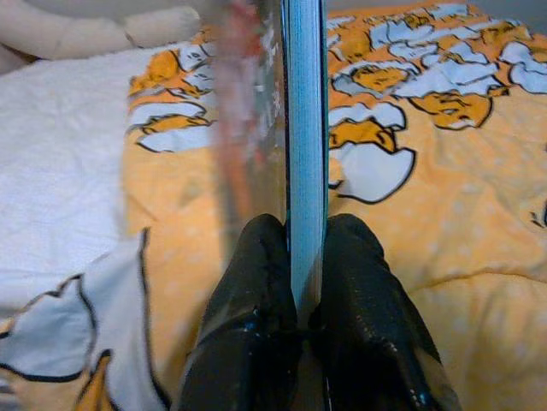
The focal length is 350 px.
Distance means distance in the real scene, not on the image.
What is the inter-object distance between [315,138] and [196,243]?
22.7 centimetres

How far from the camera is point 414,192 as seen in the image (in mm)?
362

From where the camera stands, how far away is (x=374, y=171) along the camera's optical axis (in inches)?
15.98

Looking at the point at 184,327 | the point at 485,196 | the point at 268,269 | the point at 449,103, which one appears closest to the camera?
the point at 268,269

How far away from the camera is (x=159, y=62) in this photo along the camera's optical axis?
88.7cm

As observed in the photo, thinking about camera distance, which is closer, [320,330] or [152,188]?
[320,330]

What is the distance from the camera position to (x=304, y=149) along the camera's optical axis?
77 millimetres

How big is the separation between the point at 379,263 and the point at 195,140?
44.4 cm

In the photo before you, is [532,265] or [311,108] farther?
[532,265]

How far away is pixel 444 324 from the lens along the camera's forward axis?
10.16 inches

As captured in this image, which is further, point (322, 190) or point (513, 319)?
point (513, 319)

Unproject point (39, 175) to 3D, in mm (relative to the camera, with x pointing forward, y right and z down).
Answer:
(559, -374, -45)

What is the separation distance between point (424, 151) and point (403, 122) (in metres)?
0.08

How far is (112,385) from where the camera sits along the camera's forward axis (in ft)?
0.87

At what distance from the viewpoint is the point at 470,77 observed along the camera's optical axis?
1.905ft

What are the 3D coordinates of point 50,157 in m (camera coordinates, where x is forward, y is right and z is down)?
(0.610, -0.389, -0.082)

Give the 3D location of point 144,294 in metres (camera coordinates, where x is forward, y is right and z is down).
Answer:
(0.274, -0.100, 0.072)

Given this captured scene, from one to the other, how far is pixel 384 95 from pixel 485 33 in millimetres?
379

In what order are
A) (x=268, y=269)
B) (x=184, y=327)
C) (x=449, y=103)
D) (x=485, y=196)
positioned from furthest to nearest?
1. (x=449, y=103)
2. (x=485, y=196)
3. (x=184, y=327)
4. (x=268, y=269)

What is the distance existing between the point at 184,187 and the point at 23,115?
2.299ft

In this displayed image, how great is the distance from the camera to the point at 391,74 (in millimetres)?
660

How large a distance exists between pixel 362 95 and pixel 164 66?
0.54 m

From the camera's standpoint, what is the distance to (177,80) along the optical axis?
2.704 ft
